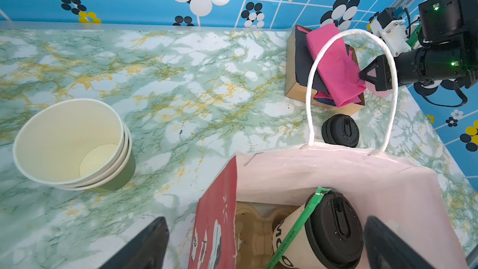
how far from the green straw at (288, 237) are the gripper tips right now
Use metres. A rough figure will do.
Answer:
Measured at the fingertips, my distance to the green straw at (288, 237) is 0.19m.
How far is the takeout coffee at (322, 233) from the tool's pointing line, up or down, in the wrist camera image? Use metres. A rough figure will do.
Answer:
In the end effector frame, the vertical misalignment between the approach axis and the takeout coffee at (322, 233) is 0.14m down.
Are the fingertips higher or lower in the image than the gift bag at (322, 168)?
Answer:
In the image, the fingertips appear lower than the gift bag at (322, 168).
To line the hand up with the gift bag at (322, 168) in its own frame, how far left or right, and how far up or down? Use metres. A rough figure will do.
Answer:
Aligning the claw with the gift bag at (322, 168) in the gripper frame takes 0.06m to the right and 0.06m down.
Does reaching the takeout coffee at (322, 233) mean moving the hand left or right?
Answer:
The takeout coffee at (322, 233) is positioned to the gripper's right.
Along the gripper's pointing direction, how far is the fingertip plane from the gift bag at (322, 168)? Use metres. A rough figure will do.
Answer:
For the fingertips to be even with the gift bag at (322, 168), the arm must advance 0.10m.
